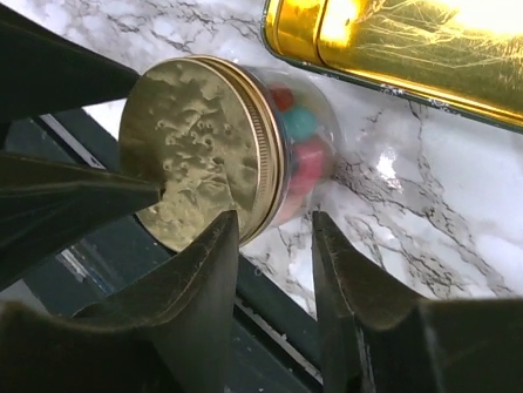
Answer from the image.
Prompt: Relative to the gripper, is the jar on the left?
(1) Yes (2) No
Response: (1) Yes

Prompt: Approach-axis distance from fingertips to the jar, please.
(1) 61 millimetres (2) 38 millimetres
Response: (2) 38 millimetres

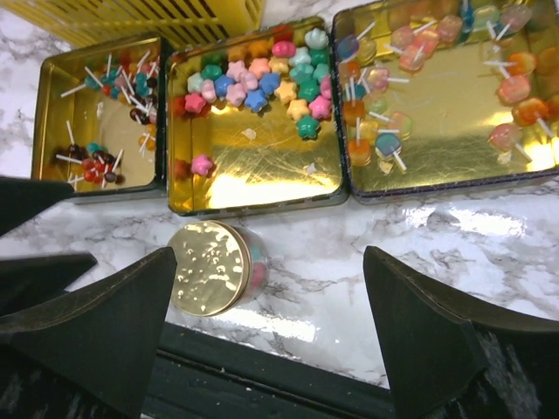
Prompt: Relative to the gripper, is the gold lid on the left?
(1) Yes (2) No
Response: (1) Yes

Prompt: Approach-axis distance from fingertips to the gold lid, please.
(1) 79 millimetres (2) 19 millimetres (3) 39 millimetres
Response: (1) 79 millimetres

